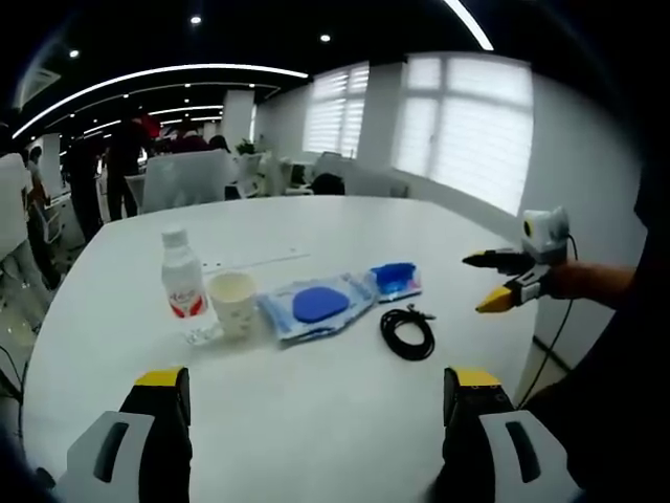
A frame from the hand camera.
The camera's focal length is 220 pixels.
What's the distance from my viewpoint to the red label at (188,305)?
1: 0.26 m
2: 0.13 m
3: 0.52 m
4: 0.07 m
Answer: 1
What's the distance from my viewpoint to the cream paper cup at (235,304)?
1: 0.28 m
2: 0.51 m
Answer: 1
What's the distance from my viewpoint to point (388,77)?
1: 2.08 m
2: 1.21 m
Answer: 1
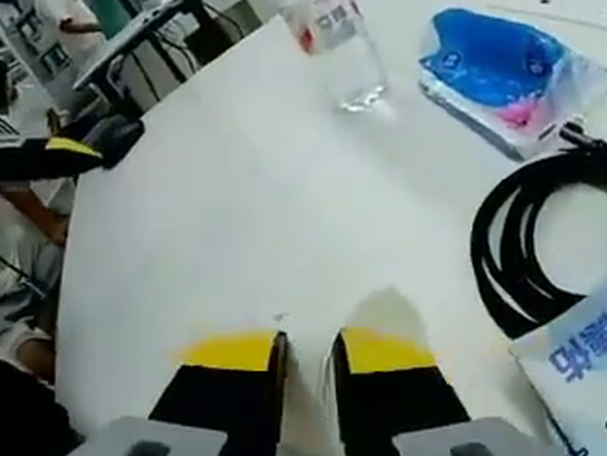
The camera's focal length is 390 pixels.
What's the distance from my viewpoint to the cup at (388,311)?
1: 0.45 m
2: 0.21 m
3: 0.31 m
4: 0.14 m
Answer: 2
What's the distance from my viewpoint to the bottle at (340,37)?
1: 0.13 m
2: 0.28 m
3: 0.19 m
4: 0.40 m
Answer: 2
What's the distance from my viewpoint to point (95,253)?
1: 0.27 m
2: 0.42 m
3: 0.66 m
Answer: 2
